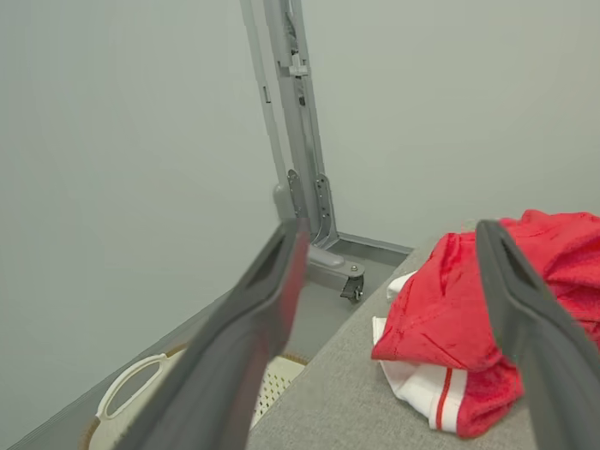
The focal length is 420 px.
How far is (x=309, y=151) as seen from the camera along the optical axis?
1025mm

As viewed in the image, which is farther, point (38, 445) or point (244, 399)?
point (38, 445)

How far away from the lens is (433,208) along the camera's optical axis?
87.9cm

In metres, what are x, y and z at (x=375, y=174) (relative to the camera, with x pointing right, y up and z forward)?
(0.173, 0.117, 0.942)

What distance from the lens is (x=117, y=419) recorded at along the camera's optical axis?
2.089 ft

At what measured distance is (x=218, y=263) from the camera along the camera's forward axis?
0.904 metres

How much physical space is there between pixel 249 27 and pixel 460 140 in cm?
47.1

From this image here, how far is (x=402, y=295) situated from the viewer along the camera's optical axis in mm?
347

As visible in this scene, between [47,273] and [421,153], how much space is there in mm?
670

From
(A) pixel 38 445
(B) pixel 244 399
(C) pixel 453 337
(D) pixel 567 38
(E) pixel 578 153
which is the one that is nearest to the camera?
(B) pixel 244 399

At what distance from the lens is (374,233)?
1.027m

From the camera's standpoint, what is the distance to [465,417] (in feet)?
0.779

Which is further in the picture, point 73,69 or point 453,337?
point 73,69

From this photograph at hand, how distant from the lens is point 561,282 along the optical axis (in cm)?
23.3

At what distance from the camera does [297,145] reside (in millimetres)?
1008

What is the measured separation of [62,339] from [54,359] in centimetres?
3.1

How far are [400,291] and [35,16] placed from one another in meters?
0.588

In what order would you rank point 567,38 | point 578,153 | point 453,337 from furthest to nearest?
point 578,153 → point 567,38 → point 453,337

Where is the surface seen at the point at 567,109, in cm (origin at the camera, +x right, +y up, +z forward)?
(43.8, 19.2, 61.6)

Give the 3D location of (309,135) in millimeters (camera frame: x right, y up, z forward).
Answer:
(25, 216, 1003)

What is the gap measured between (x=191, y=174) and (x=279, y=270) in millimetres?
759

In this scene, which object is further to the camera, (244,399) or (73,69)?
(73,69)

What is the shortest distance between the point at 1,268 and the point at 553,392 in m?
0.718
